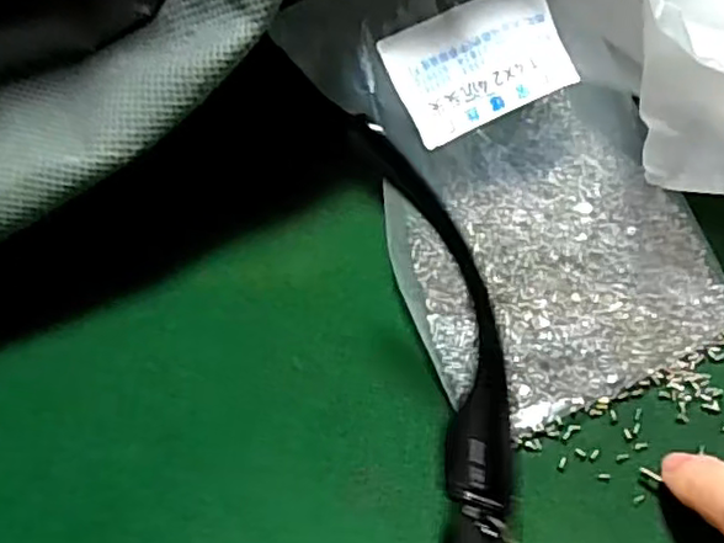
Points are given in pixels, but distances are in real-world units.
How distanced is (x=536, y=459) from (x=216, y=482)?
0.303 feet

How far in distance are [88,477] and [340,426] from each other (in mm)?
72

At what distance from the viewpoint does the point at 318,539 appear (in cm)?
22.7

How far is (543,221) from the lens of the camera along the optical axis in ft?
0.743

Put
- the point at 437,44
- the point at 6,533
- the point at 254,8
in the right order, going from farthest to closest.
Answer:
1. the point at 6,533
2. the point at 437,44
3. the point at 254,8

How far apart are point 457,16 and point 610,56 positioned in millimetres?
50

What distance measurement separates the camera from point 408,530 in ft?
0.731

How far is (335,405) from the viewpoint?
0.764 feet

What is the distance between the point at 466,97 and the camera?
0.216 meters

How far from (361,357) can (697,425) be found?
102 mm

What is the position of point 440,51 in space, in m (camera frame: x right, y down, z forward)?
(0.022, -0.059, 0.213)

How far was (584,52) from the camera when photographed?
228 millimetres

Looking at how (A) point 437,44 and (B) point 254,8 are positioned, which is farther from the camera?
(A) point 437,44

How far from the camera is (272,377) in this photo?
0.235 metres

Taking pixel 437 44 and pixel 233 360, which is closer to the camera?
pixel 437 44

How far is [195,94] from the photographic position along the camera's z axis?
202mm

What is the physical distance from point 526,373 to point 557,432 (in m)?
0.020

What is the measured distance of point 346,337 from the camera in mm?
235

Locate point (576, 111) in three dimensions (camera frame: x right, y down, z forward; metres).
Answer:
(0.066, -0.049, 0.236)

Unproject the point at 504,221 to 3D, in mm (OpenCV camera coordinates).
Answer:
(42, -15, 228)

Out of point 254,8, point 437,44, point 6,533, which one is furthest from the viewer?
point 6,533
